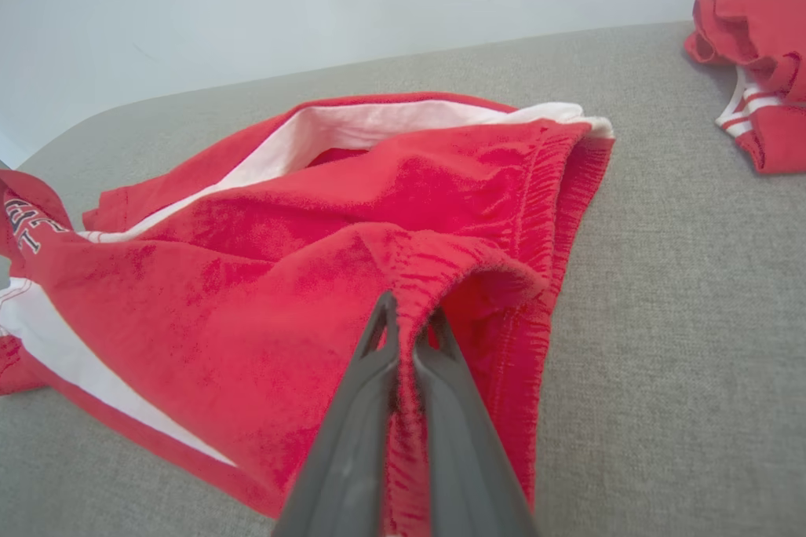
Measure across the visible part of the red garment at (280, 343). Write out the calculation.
Physical span ~ 17.9 cm
Edges: (267, 513), (300, 106)
Span in pixels = sqrt((300 - 267)**2 + (513 - 106)**2) = 408 px
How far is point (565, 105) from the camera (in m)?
0.168
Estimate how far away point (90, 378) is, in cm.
17.3
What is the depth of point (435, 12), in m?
0.464
